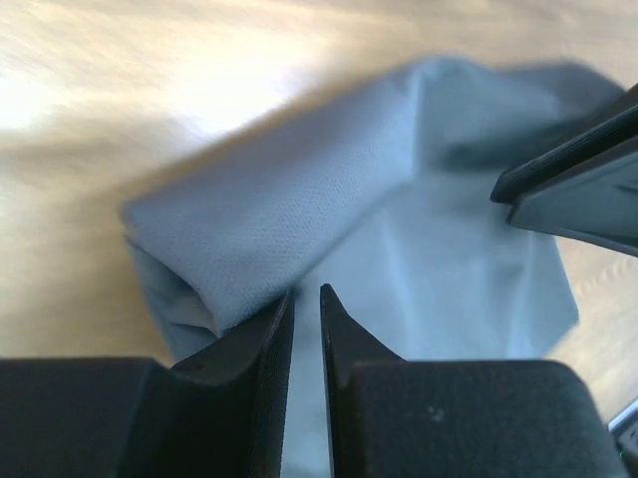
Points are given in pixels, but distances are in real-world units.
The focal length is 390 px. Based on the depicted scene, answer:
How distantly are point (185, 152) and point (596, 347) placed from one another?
422 millimetres

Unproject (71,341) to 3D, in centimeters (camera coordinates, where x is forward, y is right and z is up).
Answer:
(13.7, -8.9, -3.5)

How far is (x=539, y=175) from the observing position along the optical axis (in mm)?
150

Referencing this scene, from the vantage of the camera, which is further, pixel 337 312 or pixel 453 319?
pixel 453 319

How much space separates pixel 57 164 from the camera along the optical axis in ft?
0.412

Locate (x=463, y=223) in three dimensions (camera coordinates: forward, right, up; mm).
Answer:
(220, 80, 11)

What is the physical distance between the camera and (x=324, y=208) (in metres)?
0.128

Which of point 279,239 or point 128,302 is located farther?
point 128,302

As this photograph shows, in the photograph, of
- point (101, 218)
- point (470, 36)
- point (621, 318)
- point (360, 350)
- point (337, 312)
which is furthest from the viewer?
point (621, 318)

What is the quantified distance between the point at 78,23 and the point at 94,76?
1.6cm

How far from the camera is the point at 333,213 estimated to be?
130 millimetres

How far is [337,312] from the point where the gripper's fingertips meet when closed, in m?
0.038

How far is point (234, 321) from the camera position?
0.374 feet

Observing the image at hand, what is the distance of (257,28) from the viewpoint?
15.2 centimetres

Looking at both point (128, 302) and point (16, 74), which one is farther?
point (128, 302)

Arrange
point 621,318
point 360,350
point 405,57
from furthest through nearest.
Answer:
point 621,318 > point 405,57 > point 360,350

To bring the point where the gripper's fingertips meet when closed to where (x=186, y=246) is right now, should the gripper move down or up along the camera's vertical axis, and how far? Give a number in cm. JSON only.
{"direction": "up", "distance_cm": 1.8}

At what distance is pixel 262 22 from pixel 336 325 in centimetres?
12.3

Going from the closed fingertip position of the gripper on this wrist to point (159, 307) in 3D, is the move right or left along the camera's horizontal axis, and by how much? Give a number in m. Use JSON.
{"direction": "left", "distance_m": 0.050}

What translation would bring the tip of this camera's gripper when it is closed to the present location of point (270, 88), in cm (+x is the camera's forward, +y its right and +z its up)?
(1.0, -1.4, 8.2)

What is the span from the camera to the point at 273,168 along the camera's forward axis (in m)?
0.128

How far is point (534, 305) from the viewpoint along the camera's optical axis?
23.7 cm

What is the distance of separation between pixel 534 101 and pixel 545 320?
137 millimetres

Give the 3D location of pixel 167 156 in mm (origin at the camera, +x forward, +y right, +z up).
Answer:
(143, -57, 32)

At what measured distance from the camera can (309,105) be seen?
0.170 m

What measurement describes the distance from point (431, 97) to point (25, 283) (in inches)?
6.64

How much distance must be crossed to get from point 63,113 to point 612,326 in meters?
0.481
